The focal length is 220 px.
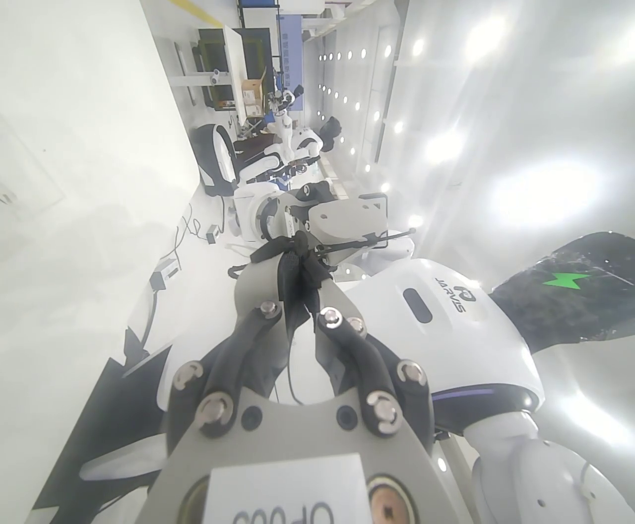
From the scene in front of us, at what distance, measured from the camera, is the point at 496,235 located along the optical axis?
141.64 inches

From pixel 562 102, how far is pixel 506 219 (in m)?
1.481

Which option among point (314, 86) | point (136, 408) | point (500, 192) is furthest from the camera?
point (314, 86)

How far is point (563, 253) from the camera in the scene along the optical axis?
16.74 inches

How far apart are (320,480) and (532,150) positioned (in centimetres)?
452.4

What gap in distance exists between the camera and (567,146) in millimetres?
2632

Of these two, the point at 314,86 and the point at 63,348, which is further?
the point at 314,86

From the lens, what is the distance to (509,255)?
3.476 metres

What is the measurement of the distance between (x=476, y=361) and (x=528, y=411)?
109 millimetres

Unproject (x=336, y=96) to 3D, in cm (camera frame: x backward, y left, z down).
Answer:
(-602.6, -85.1, -447.0)

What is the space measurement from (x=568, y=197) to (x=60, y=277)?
14.325 feet

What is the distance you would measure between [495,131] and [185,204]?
464.6cm

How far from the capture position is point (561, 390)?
2791mm

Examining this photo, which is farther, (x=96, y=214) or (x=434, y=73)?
(x=434, y=73)

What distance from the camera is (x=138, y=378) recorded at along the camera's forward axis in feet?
1.814

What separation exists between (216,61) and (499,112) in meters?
3.941

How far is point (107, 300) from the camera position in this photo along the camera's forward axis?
0.319 metres

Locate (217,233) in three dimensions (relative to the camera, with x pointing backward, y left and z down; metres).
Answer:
(-2.557, 1.023, -0.310)

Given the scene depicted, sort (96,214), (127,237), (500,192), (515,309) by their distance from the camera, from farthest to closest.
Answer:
1. (500,192)
2. (515,309)
3. (127,237)
4. (96,214)

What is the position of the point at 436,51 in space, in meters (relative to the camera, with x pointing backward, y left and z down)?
(-3.915, -2.327, -3.695)

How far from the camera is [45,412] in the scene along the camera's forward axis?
230mm

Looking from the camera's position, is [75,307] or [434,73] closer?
[75,307]

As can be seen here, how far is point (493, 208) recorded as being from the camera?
3.585 m
